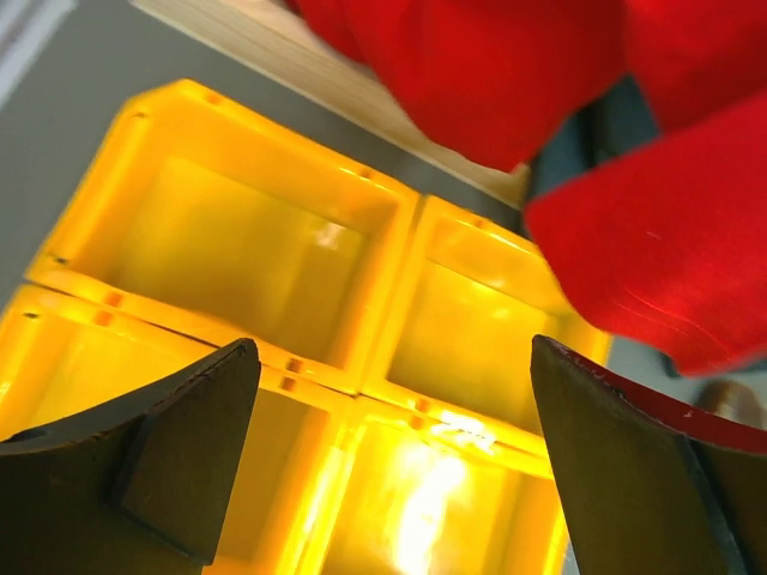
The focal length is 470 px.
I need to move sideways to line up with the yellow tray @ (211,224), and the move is 12cm to the left.
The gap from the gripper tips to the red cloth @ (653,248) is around 8cm.
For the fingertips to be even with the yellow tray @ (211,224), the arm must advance 14cm.
